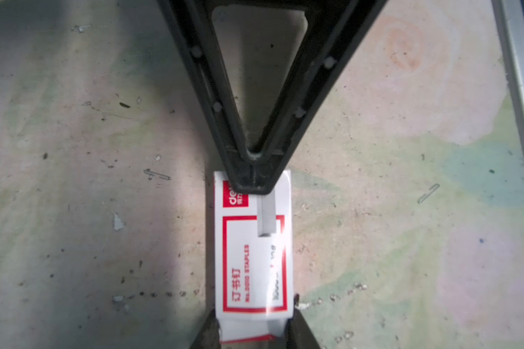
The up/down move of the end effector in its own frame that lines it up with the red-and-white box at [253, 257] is 2.5 cm up.
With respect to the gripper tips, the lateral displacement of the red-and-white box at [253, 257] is 0.1 cm right.
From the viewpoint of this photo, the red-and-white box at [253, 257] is 8.8 cm away.
